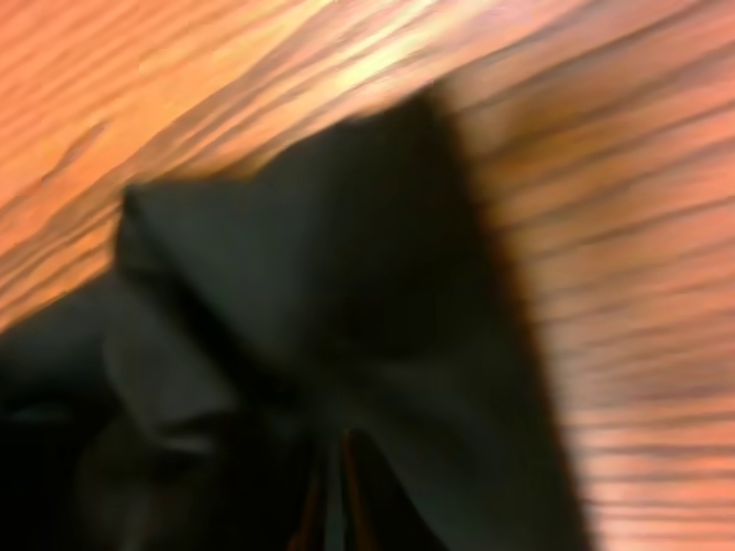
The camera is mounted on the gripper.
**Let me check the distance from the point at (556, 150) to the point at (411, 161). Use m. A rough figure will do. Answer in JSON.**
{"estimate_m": 0.03}

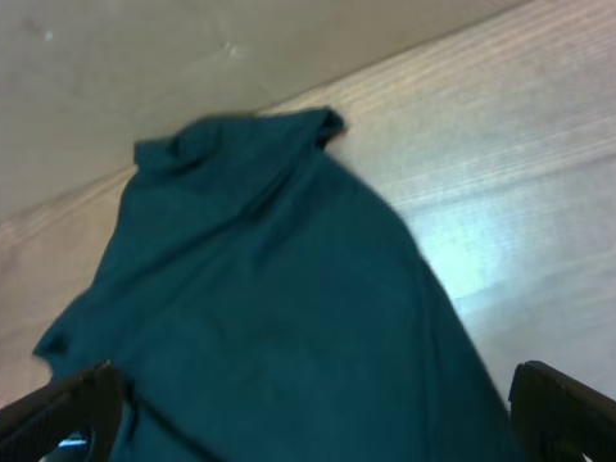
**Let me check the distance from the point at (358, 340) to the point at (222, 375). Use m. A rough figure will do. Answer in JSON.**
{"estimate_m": 0.15}

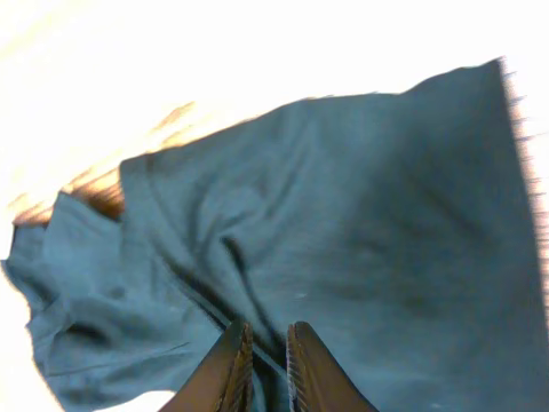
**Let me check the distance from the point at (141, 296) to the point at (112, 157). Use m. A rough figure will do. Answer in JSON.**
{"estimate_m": 0.11}

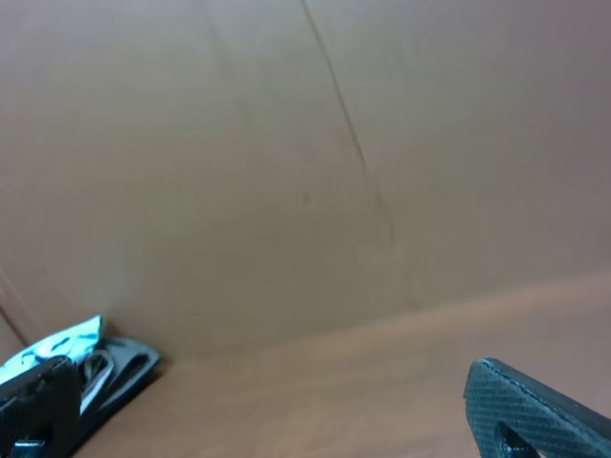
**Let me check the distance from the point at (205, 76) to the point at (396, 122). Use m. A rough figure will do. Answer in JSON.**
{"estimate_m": 0.29}

